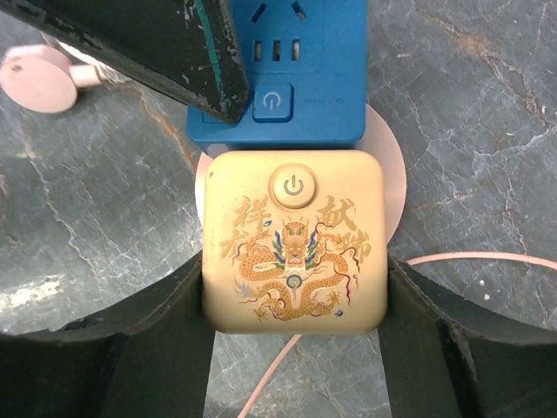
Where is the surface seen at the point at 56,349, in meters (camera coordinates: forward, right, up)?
(0.049, -0.028, -0.018)

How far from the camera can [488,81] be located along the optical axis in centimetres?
19.5

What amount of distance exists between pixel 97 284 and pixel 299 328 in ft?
0.515

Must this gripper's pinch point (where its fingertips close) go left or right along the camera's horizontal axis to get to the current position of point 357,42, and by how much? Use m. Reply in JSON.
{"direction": "right", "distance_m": 0.018}

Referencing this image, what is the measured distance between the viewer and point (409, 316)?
95 mm

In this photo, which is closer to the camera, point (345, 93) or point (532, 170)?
point (345, 93)

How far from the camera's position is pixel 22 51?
0.212m

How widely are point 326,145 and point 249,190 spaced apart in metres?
0.028

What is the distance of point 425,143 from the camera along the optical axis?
197 millimetres

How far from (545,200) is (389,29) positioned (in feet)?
0.409

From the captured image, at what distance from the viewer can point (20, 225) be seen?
0.236 m

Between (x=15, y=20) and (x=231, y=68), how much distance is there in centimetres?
23.3

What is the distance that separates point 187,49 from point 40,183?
0.603ft

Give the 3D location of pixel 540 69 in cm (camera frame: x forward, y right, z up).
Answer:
(19.0, 14.0, 7.4)

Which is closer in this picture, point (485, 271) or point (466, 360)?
point (466, 360)

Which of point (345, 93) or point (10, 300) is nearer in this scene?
point (345, 93)

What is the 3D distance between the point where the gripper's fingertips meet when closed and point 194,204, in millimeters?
89

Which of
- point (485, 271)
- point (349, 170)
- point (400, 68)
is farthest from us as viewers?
point (400, 68)

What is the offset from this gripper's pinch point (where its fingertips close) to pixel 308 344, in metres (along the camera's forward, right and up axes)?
(0.045, 0.008, -0.053)

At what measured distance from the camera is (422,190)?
0.194 m

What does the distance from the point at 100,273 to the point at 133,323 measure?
16.3 centimetres

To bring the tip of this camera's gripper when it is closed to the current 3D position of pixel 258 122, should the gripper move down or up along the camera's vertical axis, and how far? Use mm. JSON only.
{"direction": "up", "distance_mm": 45}

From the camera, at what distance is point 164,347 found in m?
0.086

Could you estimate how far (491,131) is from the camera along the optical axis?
0.627ft

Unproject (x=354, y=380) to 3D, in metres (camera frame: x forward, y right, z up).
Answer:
(0.187, 0.039, -0.087)

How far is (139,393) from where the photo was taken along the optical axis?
7.4cm

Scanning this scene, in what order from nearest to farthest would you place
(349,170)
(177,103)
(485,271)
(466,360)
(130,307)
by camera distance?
(466,360) → (130,307) → (349,170) → (485,271) → (177,103)
